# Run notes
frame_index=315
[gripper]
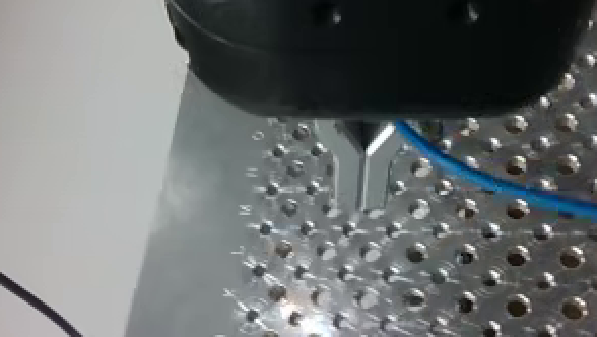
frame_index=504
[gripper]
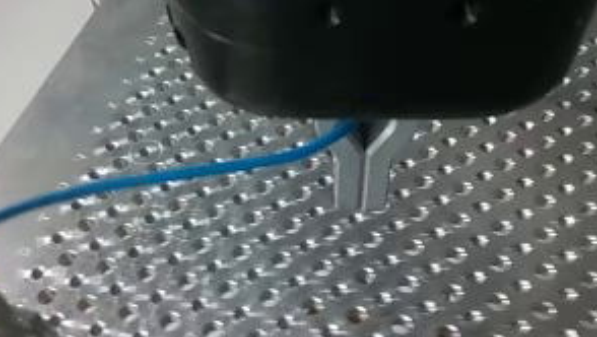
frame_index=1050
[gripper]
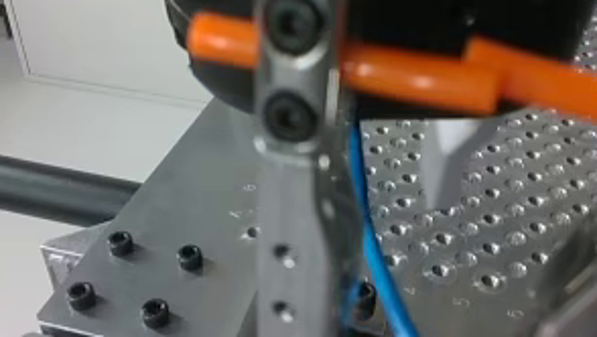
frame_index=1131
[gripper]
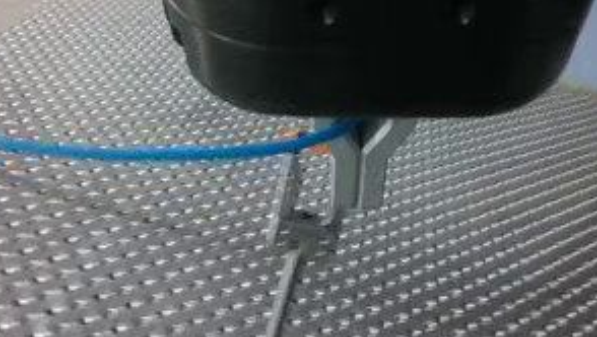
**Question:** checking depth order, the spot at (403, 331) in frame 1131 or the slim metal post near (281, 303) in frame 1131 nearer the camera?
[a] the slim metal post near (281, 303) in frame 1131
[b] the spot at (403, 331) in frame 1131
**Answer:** a

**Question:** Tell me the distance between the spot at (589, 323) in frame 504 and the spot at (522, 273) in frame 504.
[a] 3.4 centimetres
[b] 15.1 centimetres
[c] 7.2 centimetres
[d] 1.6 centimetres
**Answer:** a

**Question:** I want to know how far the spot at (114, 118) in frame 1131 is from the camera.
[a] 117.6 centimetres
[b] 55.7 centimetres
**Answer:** b

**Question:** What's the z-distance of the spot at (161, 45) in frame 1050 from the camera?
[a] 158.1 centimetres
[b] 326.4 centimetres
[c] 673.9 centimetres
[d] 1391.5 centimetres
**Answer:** a

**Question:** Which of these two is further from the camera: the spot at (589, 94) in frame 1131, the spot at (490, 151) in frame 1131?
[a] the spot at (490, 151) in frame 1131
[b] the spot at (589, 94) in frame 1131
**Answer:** b

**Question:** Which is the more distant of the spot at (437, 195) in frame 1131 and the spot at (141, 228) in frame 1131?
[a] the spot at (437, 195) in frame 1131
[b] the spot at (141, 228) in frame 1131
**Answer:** a

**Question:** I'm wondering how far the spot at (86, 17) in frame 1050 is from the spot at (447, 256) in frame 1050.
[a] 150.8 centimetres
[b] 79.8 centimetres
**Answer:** a

